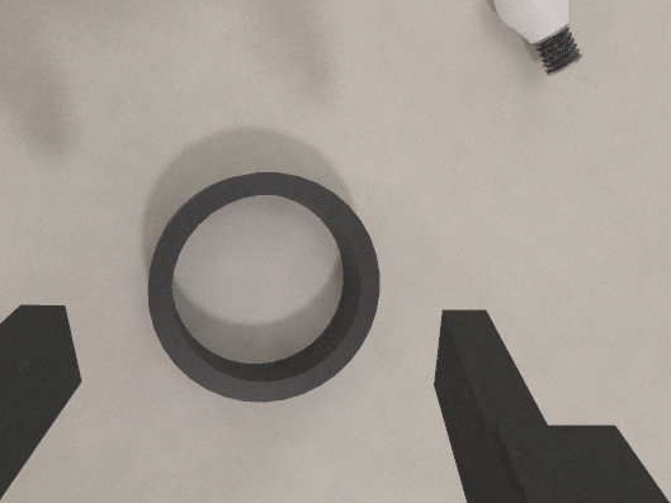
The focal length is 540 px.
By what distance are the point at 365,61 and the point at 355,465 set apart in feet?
0.624

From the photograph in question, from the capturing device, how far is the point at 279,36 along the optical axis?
22.8 cm

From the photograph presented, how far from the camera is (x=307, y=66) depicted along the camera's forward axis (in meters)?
0.232

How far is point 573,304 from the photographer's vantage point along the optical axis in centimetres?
28.8

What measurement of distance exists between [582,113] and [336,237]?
0.477 ft

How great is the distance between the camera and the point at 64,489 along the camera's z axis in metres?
0.222

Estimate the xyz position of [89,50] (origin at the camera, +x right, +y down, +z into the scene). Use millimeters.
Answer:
(-94, -77, 208)

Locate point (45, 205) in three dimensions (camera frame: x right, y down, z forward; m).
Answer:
(-0.113, -0.018, 0.209)

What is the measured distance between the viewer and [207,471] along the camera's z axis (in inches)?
9.42

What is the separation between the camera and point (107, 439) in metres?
0.225

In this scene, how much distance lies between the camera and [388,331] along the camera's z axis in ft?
0.845

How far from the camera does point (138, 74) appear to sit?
214 mm

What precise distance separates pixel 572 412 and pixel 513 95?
17.4 centimetres

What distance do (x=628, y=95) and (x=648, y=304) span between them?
0.379 feet
